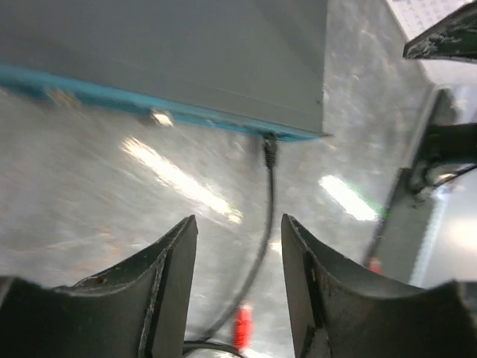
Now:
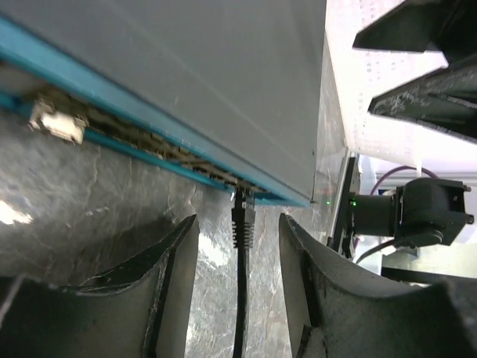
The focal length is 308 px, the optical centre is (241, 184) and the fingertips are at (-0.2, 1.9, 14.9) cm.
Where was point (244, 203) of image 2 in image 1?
[267, 140]
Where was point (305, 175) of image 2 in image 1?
[309, 119]
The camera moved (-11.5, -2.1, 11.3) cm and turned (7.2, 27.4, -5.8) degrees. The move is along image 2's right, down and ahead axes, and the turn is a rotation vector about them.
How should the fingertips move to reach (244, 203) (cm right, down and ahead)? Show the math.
In image 1: (267, 140)
Lens distortion: small
Without the rotation = (267, 140) rotated by (-7.2, -27.4, 5.8) degrees = (116, 173)
Disparity in x = 116 − 244 = -128 px
Pixels from centre = 116 − 241 = -125 px
Depth = (focal length × move right − pixels from centre × move ahead) ÷ disparity = (308 × (-11.5) − (-125) × 11.3) ÷ (-128) = (-3542 − (-1412.5)) ÷ (-128) = -2129.5 ÷ (-128) = 16.6 cm
Right of the camera = (x − centre x) × depth ÷ focal length = (244 − 241) × 16.6 ÷ 308 = 0.2 cm
Down from the camera = (y − centre y) × depth ÷ focal length = (203 − 184) × 16.6 ÷ 308 = 1.0 cm
From the fingertips = (right, down, depth) − fingertips = (0.2, 1.0, 16.6) − (-0.2, 1.9, 14.9) = (0.4, -0.9, 1.7) cm
Between the fingers? no
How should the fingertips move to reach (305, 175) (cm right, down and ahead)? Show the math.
In image 1: (309, 119)
Lens distortion: small
Without the rotation = (309, 119) rotated by (-7.2, -27.4, 5.8) degrees = (163, 158)
Disparity in x = 163 − 305 = -142 px
Pixels from centre = 163 − 241 = -78 px
Depth = (focal length × move right − pixels from centre × move ahead) ÷ disparity = (308 × (-11.5) − (-78) × 11.3) ÷ (-142) = (-3542 − (-881.4)) ÷ (-142) = -2660.6 ÷ (-142) = 18.7 cm
Right of the camera = (x − centre x) × depth ÷ focal length = (305 − 241) × 18.7 ÷ 308 = 3.9 cm
Down from the camera = (y − centre y) × depth ÷ focal length = (175 − 184) × 18.7 ÷ 308 = -0.5 cm
From the fingertips = (right, down, depth) − fingertips = (3.9, -0.5, 18.7) − (-0.2, 1.9, 14.9) = (4.1, -2.4, 3.8) cm
Between the fingers? no
